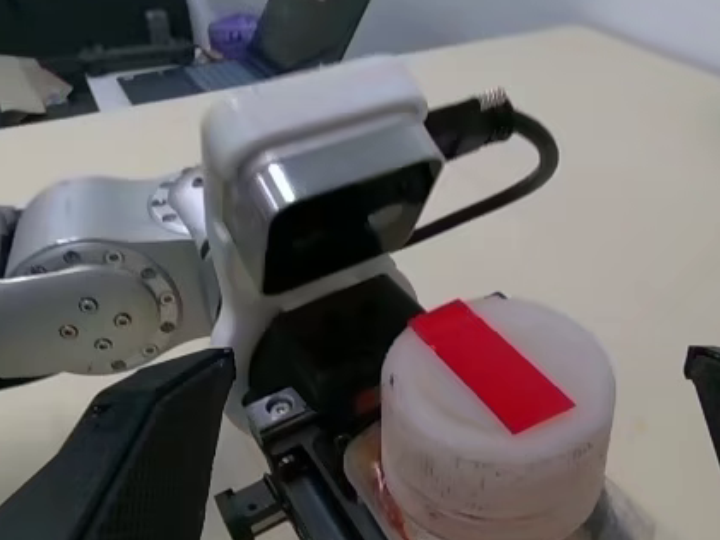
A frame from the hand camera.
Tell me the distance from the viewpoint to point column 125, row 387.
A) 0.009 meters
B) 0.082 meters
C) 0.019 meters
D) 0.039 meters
B

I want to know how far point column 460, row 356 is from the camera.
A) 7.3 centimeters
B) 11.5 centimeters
B

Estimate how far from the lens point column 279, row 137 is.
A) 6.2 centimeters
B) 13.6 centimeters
B

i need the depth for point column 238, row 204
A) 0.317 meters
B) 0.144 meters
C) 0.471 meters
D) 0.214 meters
B

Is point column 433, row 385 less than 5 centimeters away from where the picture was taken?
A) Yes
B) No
B

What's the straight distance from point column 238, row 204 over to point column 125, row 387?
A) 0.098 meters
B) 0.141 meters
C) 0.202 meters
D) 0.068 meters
D

